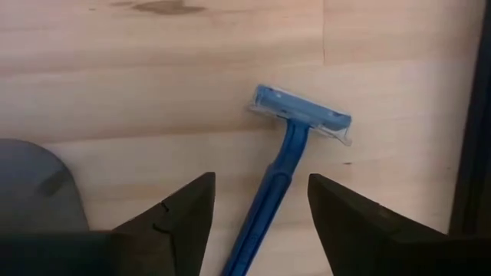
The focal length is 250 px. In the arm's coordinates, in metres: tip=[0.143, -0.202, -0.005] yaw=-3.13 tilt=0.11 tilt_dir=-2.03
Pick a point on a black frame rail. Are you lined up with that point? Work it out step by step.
Black frame rail: pixel (472, 115)
Spot straight below the gripper: (267, 181)
Error right in the image ≈ 0.095 m
Error up in the image ≈ 0.028 m
Image right, in the arm's axes = (cos(yaw), sin(yaw)) = (cos(-3.13), sin(-3.13)) = (-1.000, -0.012)
Image up, in the arm's axes = (-sin(yaw), cos(yaw)) = (0.012, -1.000)
Move = error right × image right + error up × image up = 0.095 × (-1.000, -0.012) + 0.028 × (0.012, -1.000) = (-0.095, -0.029) m
Goal = tip + move = (0.143, -0.202) + (-0.095, -0.029) = (0.048, -0.231) m
Distance to move = √((-0.095)² + (-0.029)²) = 0.099 m
Lined up (within 0.02 m)? 0.099 ≥ 0.02, so no
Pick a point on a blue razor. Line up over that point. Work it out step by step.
Blue razor: pixel (288, 165)
Spot straight below the gripper: (267, 181)
Error right in the image ≈ 0.008 m
Error up in the image ≈ 0.009 m
Image right, in the arm's axes = (cos(yaw), sin(yaw)) = (cos(-3.13), sin(-3.13)) = (-1.000, -0.012)
Image up, in the arm's axes = (-sin(yaw), cos(yaw)) = (0.012, -1.000)
Move = error right × image right + error up × image up = 0.008 × (-1.000, -0.012) + 0.009 × (0.012, -1.000) = (-0.008, -0.009) m
Goal = tip + move = (0.143, -0.202) + (-0.008, -0.009) = (0.135, -0.211) m
Distance to move = √((-0.008)² + (-0.009)²) = 0.012 m
Lined up to begin with (within 0.02 m)? 0.012 < 0.02, so yes
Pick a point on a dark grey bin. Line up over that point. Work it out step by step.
Dark grey bin: pixel (31, 184)
Spot straight below the gripper: (267, 181)
Error right in the image ≈ -0.090 m
Error up in the image ≈ 0.005 m
Image right, in the arm's axes = (cos(yaw), sin(yaw)) = (cos(-3.13), sin(-3.13)) = (-1.000, -0.012)
Image up, in the arm's axes = (-sin(yaw), cos(yaw)) = (0.012, -1.000)
Move = error right × image right + error up × image up = -0.090 × (-1.000, -0.012) + 0.005 × (0.012, -1.000) = (0.090, -0.004) m
Goal = tip + move = (0.143, -0.202) + (0.090, -0.004) = (0.233, -0.206) m
Distance to move = √(0.090² + (-0.004)²) = 0.090 m
Lined up to begin with (within 0.02 m)? 0.090 ≥ 0.02, so no
